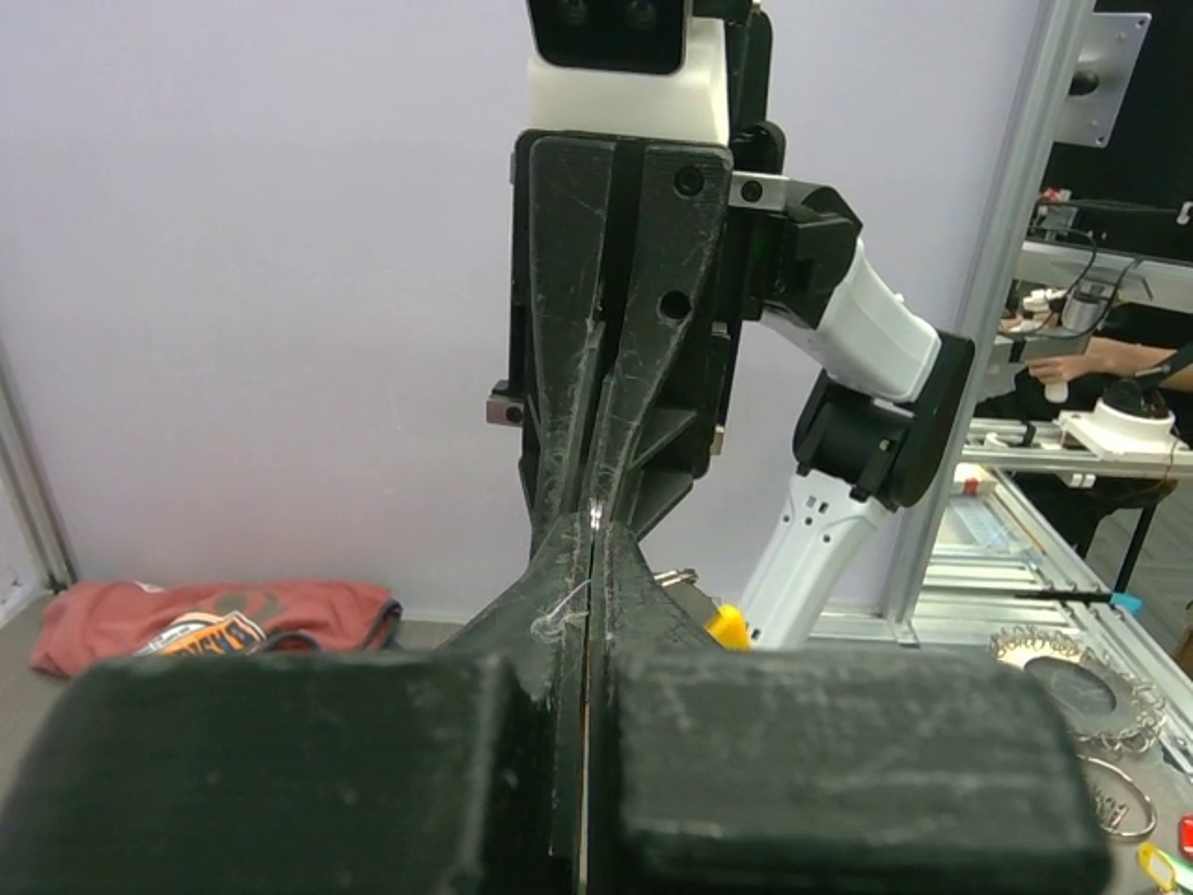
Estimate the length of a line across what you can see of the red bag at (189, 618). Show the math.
Actual size ≈ 35.3 cm
Opposite edges: (42, 633), (389, 600)
Size in the image = sqrt((389 - 42)^2 + (633 - 600)^2) = 349 px
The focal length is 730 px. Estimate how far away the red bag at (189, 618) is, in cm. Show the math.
Depth = focal length * actual size / size in the image = 730 * 35.3 / 349 = 73.8 cm
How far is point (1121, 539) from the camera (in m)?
1.685
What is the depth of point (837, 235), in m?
0.321
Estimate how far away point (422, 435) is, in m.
0.793
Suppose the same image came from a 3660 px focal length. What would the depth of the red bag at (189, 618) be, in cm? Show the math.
Depth = focal length * actual size / size in the image = 3660 * 35.3 / 349 = 370.2 cm
